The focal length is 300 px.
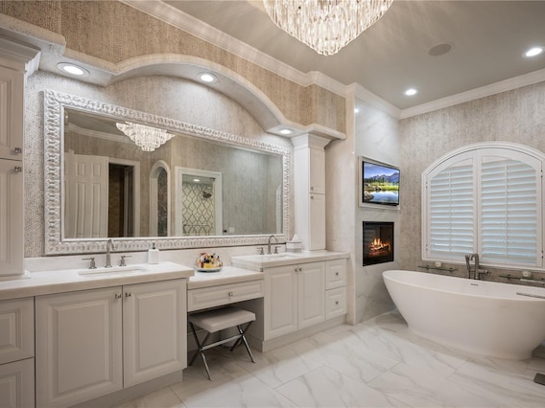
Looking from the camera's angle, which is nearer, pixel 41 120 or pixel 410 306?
pixel 41 120

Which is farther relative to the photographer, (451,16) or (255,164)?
(255,164)

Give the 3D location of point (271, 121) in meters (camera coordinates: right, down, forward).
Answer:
(-0.02, -0.96, 3.42)

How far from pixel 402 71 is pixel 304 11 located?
6.56ft

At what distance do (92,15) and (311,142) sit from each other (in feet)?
8.20

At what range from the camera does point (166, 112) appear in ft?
9.18

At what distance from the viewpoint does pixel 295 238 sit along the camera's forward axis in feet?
12.1

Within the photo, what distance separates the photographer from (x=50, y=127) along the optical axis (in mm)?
2192

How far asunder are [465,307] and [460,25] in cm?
262

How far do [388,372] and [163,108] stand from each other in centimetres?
311

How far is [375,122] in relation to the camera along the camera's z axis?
4.23 m

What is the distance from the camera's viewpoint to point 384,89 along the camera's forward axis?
3929mm

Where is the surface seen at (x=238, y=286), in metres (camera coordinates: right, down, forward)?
(-0.31, 0.75, 2.67)

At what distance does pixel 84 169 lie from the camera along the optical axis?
7.70ft

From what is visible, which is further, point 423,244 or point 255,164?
point 423,244

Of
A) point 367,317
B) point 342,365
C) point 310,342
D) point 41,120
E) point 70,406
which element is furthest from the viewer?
point 367,317

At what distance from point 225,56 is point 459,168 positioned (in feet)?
11.0

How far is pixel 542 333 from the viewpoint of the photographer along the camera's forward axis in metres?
2.67

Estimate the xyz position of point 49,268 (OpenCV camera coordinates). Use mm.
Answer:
(-1642, 476, 2165)

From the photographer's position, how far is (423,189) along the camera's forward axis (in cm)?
440

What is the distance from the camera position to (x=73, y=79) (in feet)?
7.59

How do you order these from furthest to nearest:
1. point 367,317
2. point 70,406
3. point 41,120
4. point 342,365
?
point 367,317 > point 342,365 > point 41,120 > point 70,406

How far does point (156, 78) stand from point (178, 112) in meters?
0.35
